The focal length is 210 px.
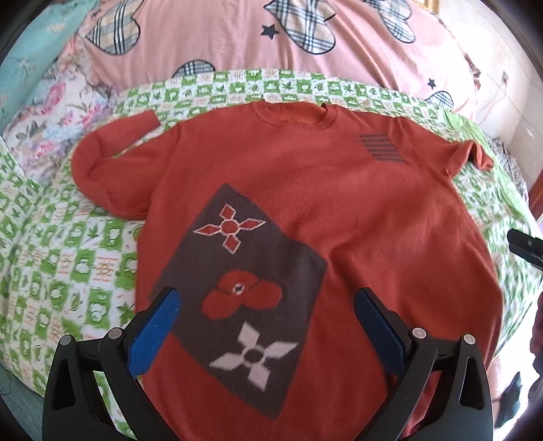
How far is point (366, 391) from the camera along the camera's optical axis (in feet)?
0.408

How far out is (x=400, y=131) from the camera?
1.134 ft

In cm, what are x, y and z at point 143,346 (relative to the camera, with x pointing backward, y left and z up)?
(-6.3, 5.0, -4.7)

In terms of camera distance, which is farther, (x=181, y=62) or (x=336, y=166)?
(x=181, y=62)

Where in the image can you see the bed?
(68, 244)

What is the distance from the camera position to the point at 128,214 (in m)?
0.226

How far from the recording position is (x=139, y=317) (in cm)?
7.4

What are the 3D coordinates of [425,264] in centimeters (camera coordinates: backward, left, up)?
(-19.7, -19.1, -4.3)

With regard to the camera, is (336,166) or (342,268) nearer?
(342,268)

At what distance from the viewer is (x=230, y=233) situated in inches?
8.46

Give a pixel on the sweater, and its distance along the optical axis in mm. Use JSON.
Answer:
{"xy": [339, 210], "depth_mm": 250}

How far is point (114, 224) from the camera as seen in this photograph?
22.2 cm

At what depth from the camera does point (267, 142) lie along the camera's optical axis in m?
0.312

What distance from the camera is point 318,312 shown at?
173 mm

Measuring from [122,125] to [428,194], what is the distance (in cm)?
56.5

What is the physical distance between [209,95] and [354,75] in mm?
394

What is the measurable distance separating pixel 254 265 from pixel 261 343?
7.3cm

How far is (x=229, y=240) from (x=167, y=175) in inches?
5.25

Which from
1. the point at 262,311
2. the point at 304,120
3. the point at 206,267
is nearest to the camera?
the point at 262,311
